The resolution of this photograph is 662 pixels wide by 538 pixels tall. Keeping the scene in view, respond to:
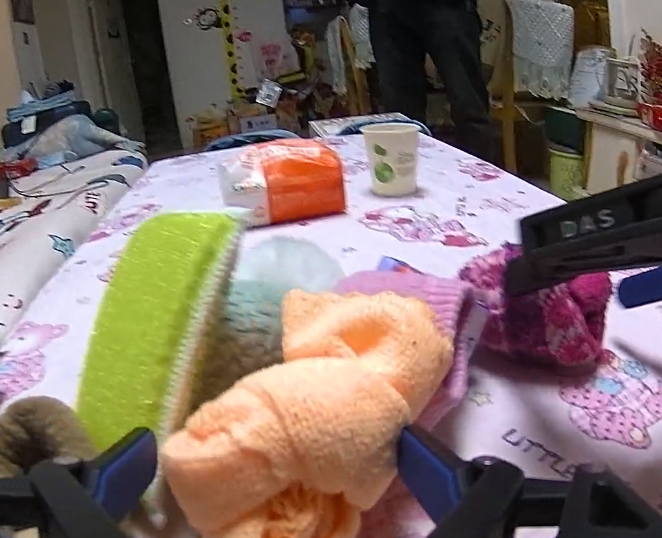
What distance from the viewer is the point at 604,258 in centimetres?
13.1

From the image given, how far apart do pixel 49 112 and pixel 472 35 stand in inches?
55.00

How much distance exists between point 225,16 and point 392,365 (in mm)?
3755

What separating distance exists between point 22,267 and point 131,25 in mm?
3967

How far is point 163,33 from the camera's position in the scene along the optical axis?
3.228 meters

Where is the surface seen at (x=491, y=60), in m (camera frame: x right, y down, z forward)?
(0.578, -0.745, 1.545)

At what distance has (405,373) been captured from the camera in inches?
4.76

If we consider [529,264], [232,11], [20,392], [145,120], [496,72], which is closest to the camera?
[529,264]

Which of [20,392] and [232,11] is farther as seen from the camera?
[232,11]

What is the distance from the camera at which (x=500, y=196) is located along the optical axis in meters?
0.452

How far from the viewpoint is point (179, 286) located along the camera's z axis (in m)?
0.145

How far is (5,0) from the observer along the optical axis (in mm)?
1875

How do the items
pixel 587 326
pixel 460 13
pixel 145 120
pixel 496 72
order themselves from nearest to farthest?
pixel 587 326 < pixel 460 13 < pixel 496 72 < pixel 145 120

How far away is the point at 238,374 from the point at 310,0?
14.180 ft

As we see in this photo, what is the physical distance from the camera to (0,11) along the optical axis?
188.7 centimetres

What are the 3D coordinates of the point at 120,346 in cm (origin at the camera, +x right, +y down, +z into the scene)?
(-7.1, 2.5, 15.2)

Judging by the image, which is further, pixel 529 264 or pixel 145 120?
pixel 145 120

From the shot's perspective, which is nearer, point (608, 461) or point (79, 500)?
point (79, 500)

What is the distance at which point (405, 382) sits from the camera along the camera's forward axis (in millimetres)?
121

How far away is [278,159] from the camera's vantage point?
0.404 m

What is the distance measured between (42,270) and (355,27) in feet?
5.701

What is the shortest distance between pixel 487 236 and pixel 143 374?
0.942 ft

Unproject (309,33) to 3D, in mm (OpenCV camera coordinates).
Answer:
(-126, -1896, 3578)
